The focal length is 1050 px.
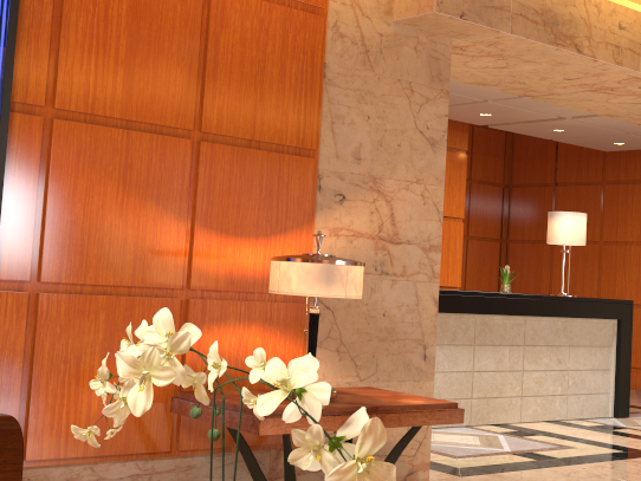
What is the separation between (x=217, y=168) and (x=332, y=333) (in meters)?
1.22

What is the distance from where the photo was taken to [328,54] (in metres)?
5.89

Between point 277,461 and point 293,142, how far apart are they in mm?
1725

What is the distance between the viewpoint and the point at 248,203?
5504 millimetres

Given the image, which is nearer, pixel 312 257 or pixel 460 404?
pixel 312 257

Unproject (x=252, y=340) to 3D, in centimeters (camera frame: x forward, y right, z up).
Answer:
(553, -36, -53)

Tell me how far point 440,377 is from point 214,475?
365 centimetres

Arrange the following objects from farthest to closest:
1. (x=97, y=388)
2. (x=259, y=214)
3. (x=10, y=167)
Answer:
1. (x=259, y=214)
2. (x=10, y=167)
3. (x=97, y=388)

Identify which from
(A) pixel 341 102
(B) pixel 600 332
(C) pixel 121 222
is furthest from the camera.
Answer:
(B) pixel 600 332

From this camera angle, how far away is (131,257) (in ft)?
16.6

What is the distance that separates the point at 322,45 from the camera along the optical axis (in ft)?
19.0

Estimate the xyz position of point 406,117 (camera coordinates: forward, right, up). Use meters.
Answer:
(6.28, 0.52, 0.74)

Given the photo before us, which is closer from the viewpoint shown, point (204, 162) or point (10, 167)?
point (10, 167)

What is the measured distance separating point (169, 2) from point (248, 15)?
48cm

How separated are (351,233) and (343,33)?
1.15 m

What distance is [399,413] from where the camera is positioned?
16.4 feet

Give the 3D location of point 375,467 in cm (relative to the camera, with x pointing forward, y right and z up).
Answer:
(180, 9, -38)

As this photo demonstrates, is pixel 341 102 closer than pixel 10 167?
No

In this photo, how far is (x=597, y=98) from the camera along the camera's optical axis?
8255mm

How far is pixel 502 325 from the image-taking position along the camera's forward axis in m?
9.24

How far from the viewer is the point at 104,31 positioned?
4.96 meters

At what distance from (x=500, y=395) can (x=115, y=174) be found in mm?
5219

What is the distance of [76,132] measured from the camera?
487cm
